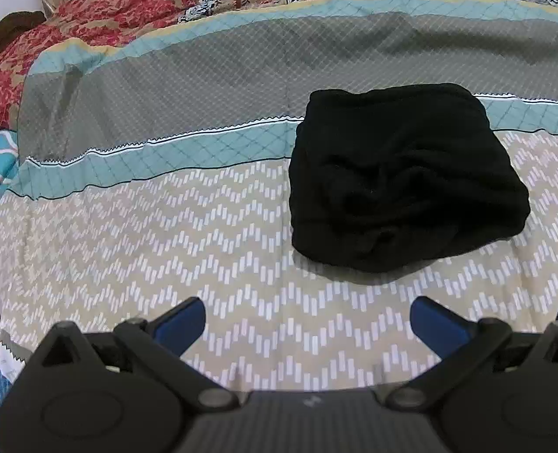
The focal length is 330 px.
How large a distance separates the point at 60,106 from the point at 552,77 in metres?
0.987

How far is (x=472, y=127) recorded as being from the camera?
0.261 meters

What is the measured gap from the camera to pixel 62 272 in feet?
1.176

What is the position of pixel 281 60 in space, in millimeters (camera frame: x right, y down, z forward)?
(0, -289, 518)

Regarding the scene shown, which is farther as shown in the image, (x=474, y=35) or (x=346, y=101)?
(x=474, y=35)

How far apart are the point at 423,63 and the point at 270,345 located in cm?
49.4

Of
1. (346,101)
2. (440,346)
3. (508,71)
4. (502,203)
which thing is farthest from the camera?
(508,71)

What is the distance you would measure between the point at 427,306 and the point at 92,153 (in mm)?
583

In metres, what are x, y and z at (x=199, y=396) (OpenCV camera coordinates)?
(-0.018, 0.036, 0.062)

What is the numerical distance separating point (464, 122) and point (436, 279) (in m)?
0.152

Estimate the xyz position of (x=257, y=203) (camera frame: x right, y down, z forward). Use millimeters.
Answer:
(-24, -25, 358)

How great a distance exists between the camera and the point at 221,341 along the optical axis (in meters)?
0.264

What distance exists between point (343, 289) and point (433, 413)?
0.221 meters

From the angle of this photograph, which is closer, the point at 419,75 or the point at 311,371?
the point at 311,371

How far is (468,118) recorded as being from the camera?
267mm

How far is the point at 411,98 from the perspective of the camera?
287 mm

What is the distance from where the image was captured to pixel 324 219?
265 mm

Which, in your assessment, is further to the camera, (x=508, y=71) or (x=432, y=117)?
(x=508, y=71)

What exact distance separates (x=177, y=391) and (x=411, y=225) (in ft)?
0.773

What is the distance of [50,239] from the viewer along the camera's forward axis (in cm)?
41.7

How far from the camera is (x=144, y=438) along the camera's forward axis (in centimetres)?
4.6

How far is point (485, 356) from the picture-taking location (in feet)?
0.220

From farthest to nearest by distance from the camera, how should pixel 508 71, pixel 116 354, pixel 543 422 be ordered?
pixel 508 71
pixel 116 354
pixel 543 422
